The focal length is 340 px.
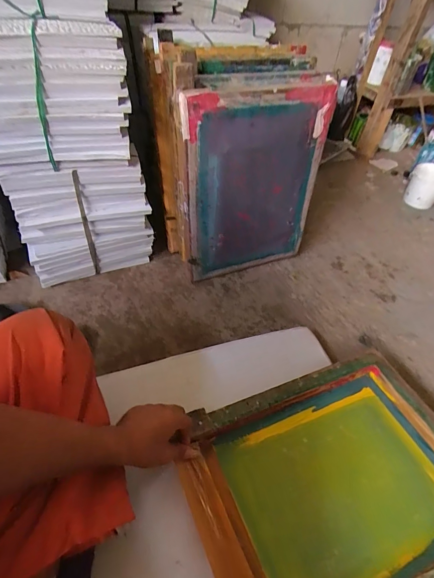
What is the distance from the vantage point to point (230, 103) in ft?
2.090

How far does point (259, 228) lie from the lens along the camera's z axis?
2.949 feet

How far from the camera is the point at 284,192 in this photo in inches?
33.49

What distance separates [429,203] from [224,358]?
0.976m

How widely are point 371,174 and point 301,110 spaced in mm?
759

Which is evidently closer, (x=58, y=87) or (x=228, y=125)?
(x=58, y=87)

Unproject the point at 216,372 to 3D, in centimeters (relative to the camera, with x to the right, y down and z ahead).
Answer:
(-0.1, 16.8, 68.6)

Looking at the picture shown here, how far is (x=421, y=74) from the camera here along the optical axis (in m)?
1.329

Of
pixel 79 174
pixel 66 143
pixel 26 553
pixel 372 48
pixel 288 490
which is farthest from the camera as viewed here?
pixel 372 48

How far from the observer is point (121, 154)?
2.293ft

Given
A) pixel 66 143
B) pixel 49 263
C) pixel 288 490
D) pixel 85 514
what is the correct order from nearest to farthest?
1. pixel 85 514
2. pixel 288 490
3. pixel 66 143
4. pixel 49 263

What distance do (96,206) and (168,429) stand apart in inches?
20.47

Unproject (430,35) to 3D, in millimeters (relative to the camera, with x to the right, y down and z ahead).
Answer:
(798, -949, 1274)

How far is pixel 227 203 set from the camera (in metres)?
0.815

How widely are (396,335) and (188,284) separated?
1.752 ft

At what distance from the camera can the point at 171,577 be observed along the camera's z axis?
48.0 cm

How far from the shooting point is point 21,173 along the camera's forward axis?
67.4 cm

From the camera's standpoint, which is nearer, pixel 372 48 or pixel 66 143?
pixel 66 143

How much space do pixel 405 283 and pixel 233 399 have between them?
2.094 ft

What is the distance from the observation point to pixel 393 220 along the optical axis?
1165 mm

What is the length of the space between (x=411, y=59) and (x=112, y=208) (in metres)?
1.101

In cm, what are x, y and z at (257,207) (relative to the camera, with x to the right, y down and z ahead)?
(10.2, -20.6, 85.6)
